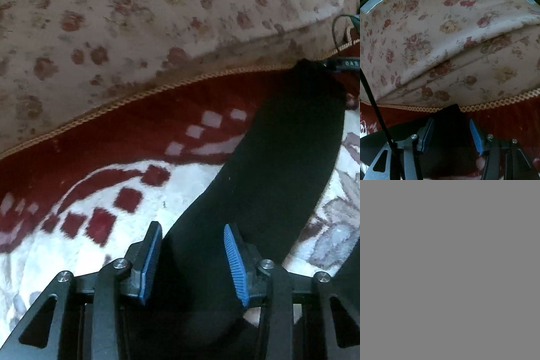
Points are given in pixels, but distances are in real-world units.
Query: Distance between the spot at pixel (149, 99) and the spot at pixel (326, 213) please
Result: Just about 23.2 cm.
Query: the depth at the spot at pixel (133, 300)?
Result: The spot at pixel (133, 300) sits about 6.5 cm away.
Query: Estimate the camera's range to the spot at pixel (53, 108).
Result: 18.8 cm from the camera.
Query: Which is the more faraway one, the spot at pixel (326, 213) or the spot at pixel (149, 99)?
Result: The more distant is the spot at pixel (149, 99).
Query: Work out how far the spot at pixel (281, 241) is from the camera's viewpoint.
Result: The camera is 12.3 cm from the spot at pixel (281, 241).
